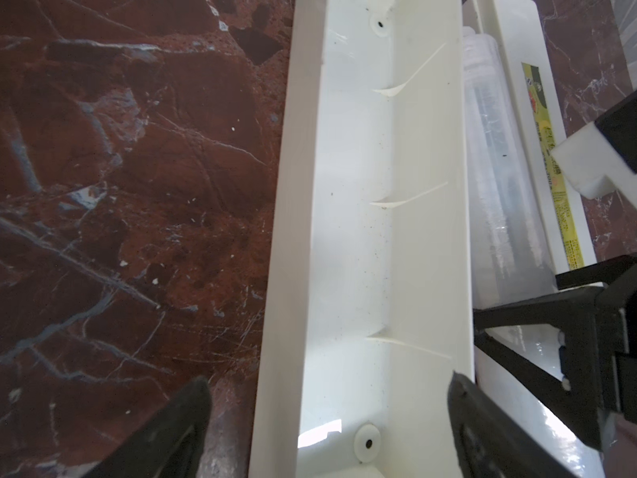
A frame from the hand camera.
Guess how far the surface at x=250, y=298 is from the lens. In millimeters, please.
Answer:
150 millimeters.
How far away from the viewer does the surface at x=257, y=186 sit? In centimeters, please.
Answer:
16.1 centimeters.
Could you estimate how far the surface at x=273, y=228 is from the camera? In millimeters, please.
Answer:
160 millimeters.
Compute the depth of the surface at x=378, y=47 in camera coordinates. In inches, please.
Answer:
7.7 inches.
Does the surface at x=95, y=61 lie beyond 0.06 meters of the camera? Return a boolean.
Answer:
True
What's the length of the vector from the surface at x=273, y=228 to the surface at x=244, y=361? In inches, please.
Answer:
2.8 inches.
